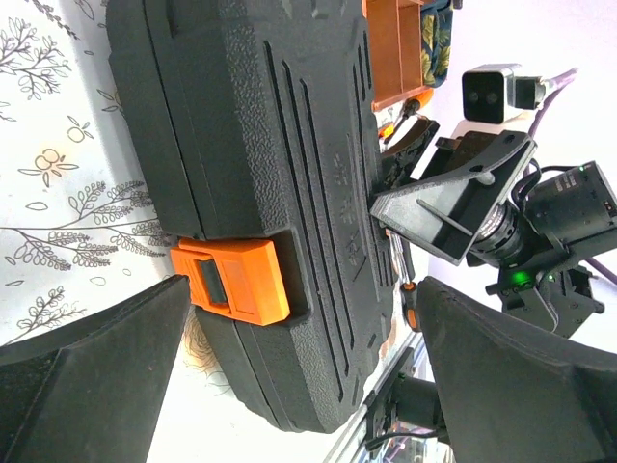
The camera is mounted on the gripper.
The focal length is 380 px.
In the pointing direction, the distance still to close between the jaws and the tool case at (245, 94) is 3.4 centimeters.
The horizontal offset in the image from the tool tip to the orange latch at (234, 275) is 2.6 centimeters left.
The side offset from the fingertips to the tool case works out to 1.8 centimeters left.
